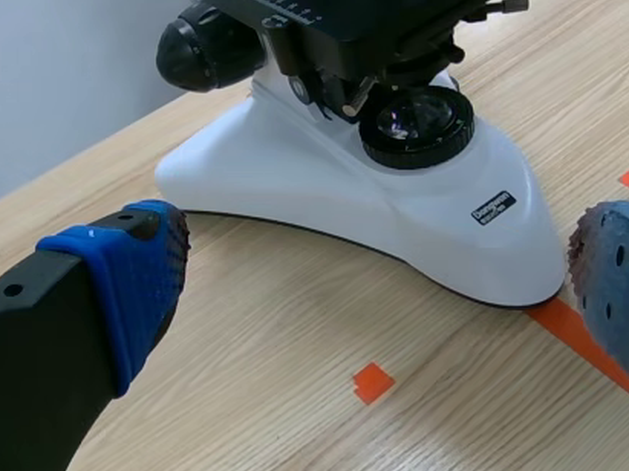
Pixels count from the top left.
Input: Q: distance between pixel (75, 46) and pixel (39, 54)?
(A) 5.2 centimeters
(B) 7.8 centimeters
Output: (B) 7.8 centimeters
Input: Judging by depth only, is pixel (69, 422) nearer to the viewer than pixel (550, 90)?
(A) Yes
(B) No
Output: (A) Yes
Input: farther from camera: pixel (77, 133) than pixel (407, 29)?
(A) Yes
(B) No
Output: (A) Yes
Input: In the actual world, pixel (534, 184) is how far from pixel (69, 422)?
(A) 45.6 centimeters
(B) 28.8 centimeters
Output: (B) 28.8 centimeters
